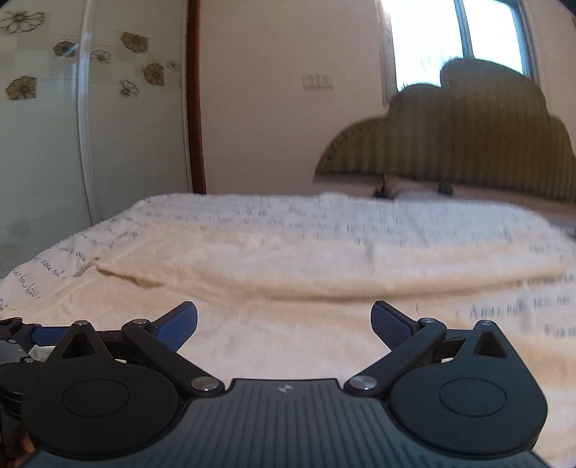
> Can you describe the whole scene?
A wide bed with pale peach and light patterned bedding fills the middle of a room, with a greyish-brown scalloped headboard against the far side. Behind it are a plain wall with a switch panel, a bright window, and a pale panel decorated with flowers on the left. Black gripper parts stick into view along the bottom.
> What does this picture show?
It shows a bed with pale and patterned bedding and a curved padded headboard, seen from behind a black gripper.
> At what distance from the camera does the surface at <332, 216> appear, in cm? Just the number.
61.5
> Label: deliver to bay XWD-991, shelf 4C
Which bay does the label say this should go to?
It should go to bay XWD-991.
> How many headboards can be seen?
Just one.
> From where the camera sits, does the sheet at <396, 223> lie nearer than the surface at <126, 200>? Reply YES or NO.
YES
